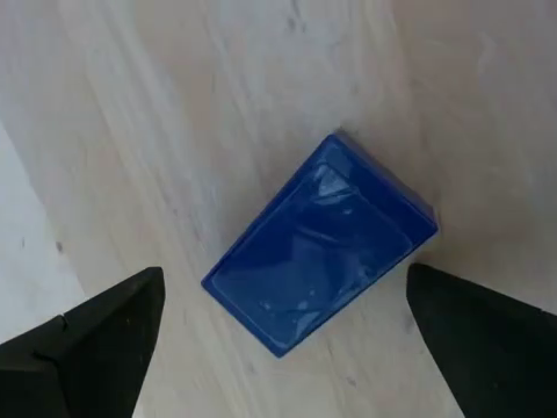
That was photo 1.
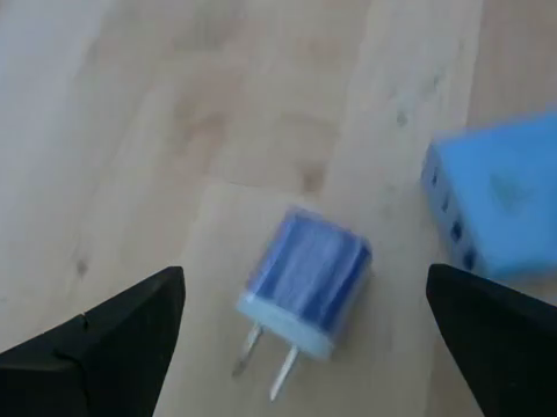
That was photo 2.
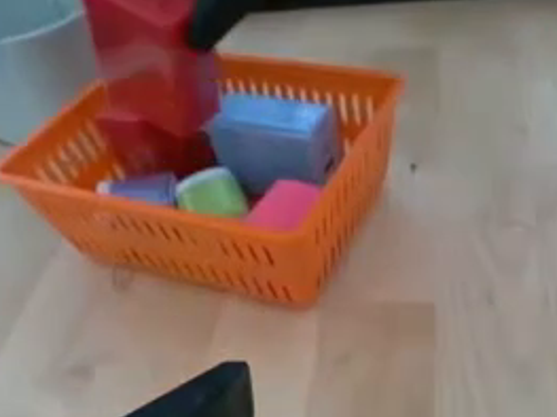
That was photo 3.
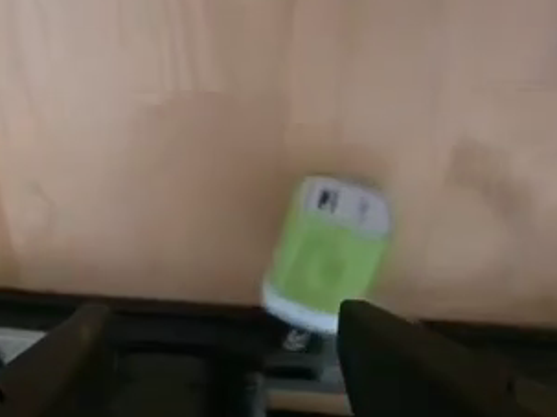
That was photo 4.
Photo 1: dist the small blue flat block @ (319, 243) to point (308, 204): 1 cm
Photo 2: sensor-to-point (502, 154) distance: 11 cm
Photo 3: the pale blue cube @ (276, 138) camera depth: 32 cm
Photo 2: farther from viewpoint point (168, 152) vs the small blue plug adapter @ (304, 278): Point (168, 152)
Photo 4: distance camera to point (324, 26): 16 cm
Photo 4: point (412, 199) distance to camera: 19 cm
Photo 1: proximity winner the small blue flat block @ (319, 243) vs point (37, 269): The small blue flat block @ (319, 243)
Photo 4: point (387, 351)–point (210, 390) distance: 11 cm
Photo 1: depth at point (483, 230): 9 cm
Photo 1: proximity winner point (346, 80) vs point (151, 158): Point (346, 80)
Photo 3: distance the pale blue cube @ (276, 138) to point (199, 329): 9 cm
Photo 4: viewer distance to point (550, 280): 21 cm
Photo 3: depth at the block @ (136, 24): 28 cm
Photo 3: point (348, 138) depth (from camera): 34 cm
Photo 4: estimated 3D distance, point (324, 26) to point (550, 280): 12 cm
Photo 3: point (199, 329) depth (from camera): 30 cm
